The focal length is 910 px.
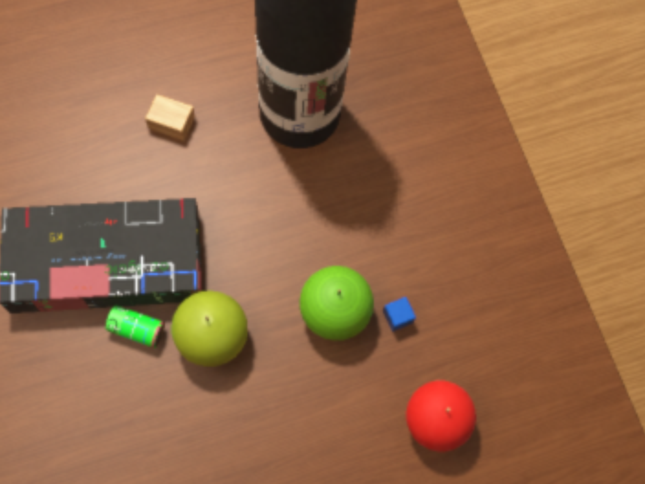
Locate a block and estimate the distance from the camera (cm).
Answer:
[169,118], 94.4 cm

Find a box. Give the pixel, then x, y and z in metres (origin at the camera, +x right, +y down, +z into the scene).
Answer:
[99, 255], at (-0.212, 0.013, 0.873)

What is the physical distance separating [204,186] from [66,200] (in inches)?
5.50

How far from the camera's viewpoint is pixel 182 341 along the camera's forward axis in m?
0.838

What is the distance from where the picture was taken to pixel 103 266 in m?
0.869

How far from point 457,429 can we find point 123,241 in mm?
361

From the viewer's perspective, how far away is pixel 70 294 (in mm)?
859

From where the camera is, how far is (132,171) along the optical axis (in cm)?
94.9

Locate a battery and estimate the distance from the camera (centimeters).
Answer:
(134, 327), 86.9 centimeters

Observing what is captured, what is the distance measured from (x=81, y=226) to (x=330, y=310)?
0.255 m

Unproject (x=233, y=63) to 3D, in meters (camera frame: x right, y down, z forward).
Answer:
(-0.097, -0.195, 0.996)

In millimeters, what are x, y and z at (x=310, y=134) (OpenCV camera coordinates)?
(-12, -110, 937)

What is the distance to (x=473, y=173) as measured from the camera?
966 millimetres

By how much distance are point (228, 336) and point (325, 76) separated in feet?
0.833

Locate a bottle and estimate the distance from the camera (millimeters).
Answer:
(303, 32), 753 millimeters

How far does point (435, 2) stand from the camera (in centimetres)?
103.4

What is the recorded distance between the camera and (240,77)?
3.250 feet

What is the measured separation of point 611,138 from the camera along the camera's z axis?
200.5cm
